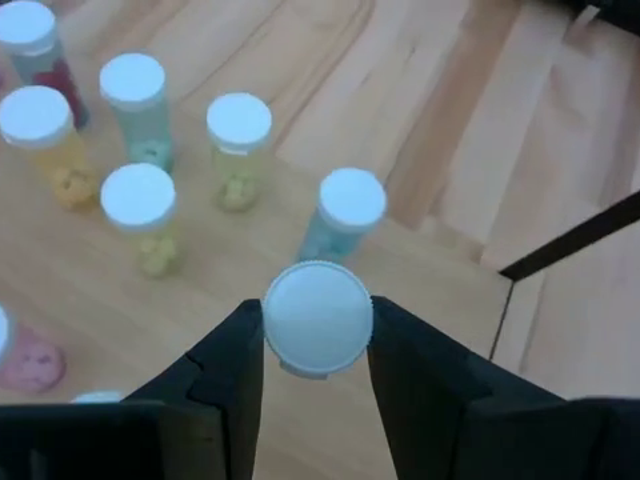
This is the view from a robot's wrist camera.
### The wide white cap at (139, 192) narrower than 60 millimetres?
Yes.

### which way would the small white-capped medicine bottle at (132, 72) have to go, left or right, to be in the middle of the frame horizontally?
Right.

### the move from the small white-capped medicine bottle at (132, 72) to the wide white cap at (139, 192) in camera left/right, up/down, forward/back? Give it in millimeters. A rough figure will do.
Right by 10 millimetres, down by 53 millimetres, back by 22 millimetres.

